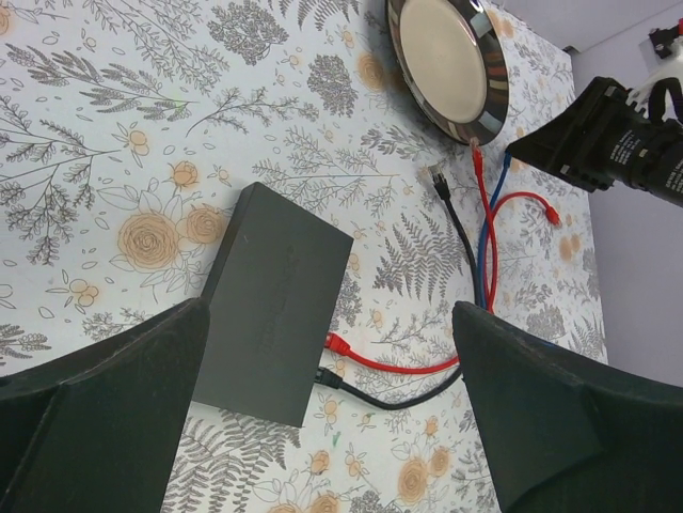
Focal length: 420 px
How far back from the lens is the spot at pixel (61, 198)?
25.5 cm

How far back from the lens is the spot at pixel (411, 75)?
44.7 cm

How far back from the lens is the spot at pixel (258, 372)?
29.3 cm

How far back from the lens is the spot at pixel (342, 299)?
37.6 cm

